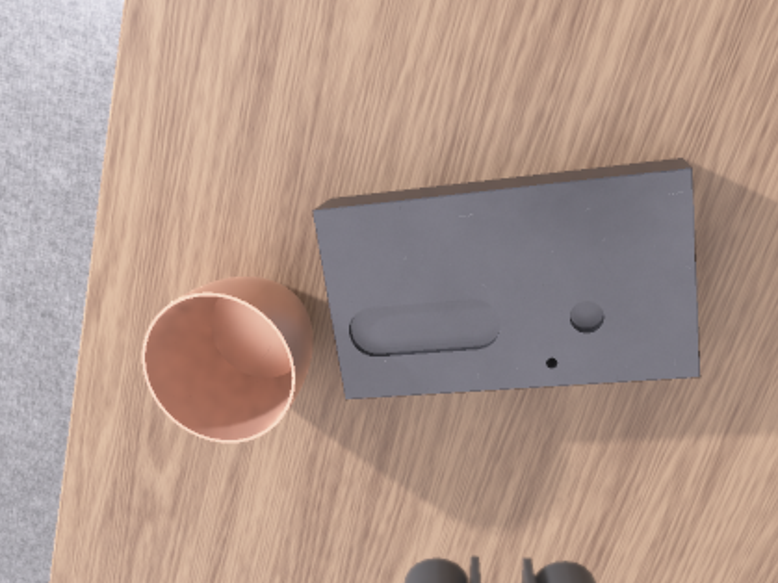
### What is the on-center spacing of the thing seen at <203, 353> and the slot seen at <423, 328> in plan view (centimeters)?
8.0

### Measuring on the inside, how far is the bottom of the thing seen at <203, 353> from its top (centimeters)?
5.0

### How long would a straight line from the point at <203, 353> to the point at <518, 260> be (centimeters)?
15.1

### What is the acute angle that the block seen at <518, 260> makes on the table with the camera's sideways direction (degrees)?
8

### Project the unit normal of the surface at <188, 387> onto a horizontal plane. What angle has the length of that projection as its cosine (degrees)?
6

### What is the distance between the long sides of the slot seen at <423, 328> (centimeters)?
2.1

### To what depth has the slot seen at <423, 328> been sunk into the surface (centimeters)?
0.4

